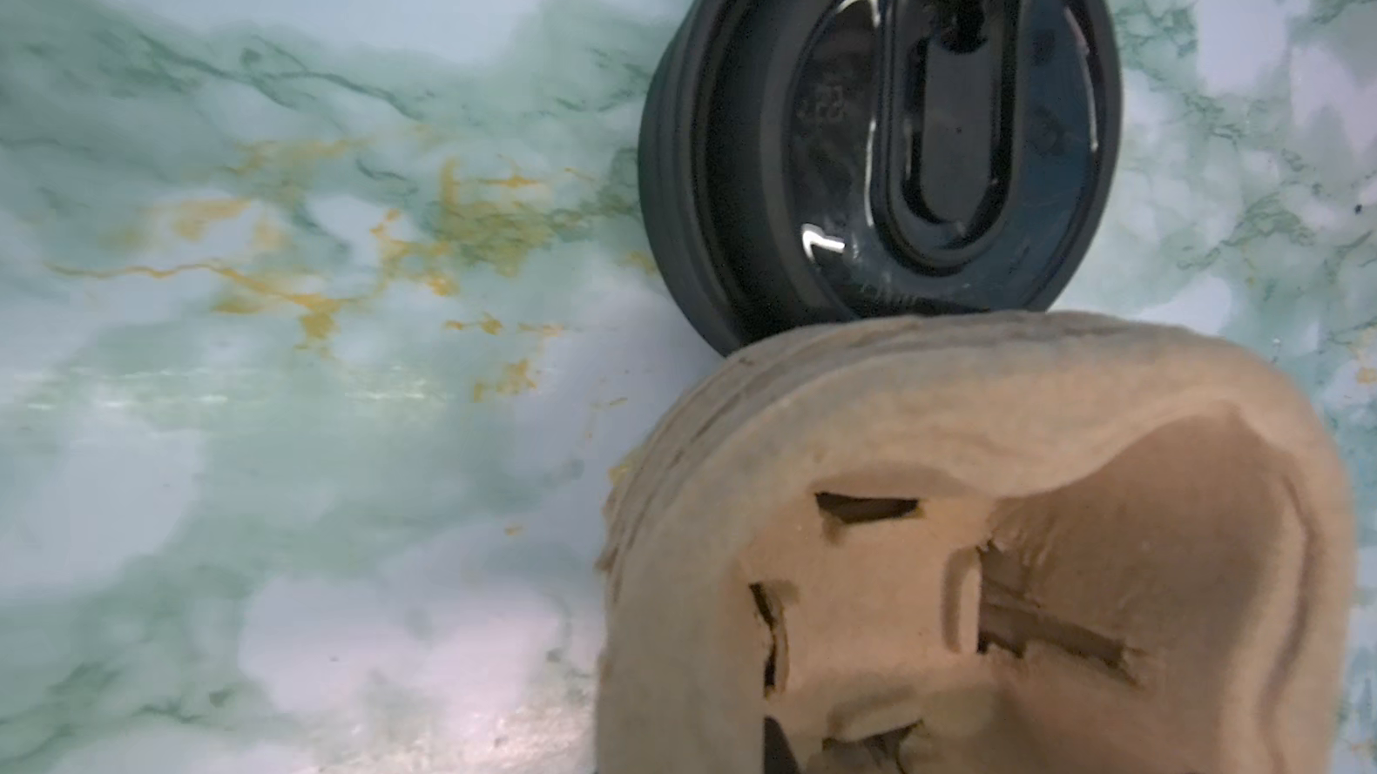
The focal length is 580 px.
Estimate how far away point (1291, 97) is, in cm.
18.3
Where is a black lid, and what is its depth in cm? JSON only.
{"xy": [1015, 129], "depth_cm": 11.1}
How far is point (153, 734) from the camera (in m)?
0.105
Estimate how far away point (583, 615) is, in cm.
12.8
